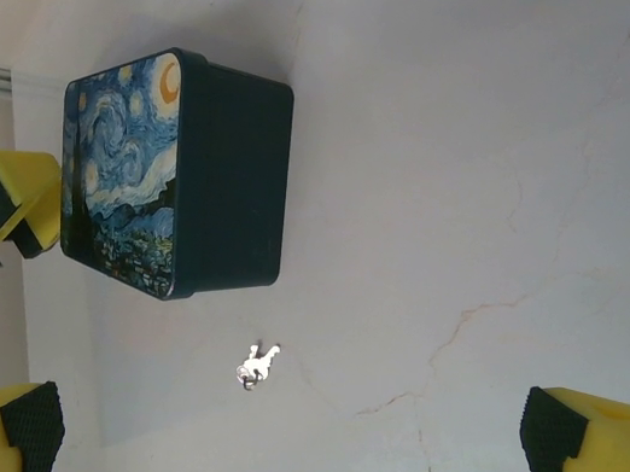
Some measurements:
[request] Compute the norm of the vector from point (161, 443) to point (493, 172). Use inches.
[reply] 13.7 in
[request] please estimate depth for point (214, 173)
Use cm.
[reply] 24.4 cm
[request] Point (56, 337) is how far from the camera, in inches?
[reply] 23.1 in
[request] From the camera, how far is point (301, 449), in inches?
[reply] 10.9 in
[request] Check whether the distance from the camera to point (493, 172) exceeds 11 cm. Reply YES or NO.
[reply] YES
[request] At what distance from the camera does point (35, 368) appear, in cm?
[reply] 65.2 cm
